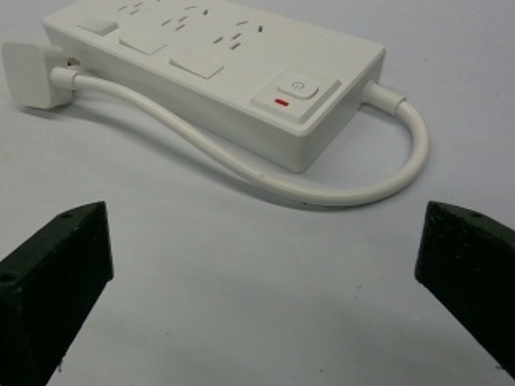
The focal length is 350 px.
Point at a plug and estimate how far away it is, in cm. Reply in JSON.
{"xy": [31, 60], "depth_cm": 19.4}
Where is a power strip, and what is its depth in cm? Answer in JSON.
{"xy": [261, 76], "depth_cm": 17.8}
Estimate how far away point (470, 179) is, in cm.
15.8
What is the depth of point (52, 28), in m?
0.236
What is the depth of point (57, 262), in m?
0.068
